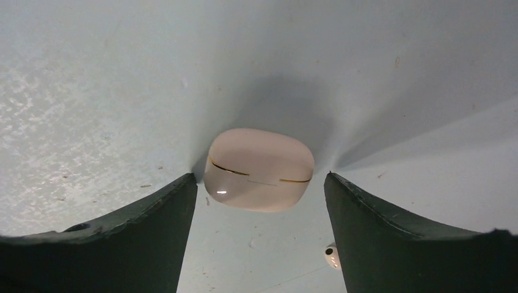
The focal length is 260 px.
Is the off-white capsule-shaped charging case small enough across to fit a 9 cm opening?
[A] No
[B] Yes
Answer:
[B] Yes
